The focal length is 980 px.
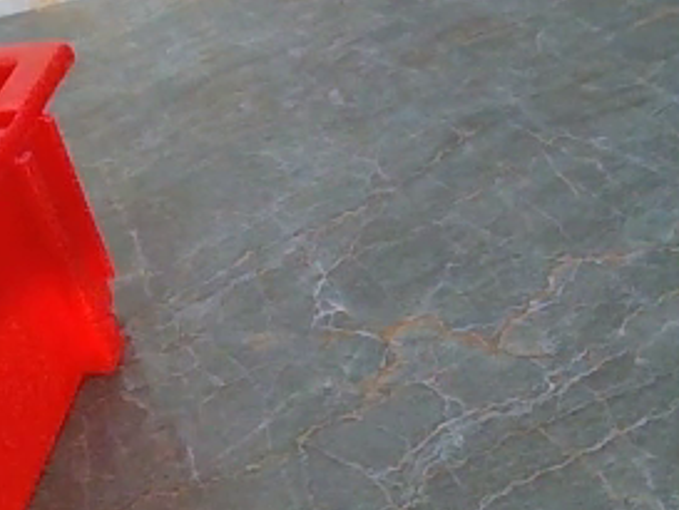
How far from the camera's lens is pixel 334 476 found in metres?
0.219

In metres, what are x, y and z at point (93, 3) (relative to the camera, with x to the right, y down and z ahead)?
(-0.112, -0.114, 0.435)

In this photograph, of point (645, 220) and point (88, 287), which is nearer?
point (88, 287)

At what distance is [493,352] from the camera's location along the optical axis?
23.9 cm

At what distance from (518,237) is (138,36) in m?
0.207

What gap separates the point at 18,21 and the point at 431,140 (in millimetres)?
226

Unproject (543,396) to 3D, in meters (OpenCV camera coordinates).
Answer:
(0.047, 0.033, 0.227)

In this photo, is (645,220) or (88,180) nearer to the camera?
(645,220)

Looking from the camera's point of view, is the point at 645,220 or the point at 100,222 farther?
the point at 100,222

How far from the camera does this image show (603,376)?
229mm

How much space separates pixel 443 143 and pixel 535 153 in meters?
0.030

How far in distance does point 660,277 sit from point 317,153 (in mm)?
118

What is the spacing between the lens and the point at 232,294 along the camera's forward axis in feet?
0.885

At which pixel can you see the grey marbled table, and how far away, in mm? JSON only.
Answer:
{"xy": [588, 252], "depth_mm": 262}

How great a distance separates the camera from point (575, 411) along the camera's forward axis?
0.223 meters

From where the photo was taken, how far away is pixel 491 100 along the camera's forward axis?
32.6 centimetres

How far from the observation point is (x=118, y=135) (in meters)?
0.344

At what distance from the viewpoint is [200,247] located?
11.31 inches
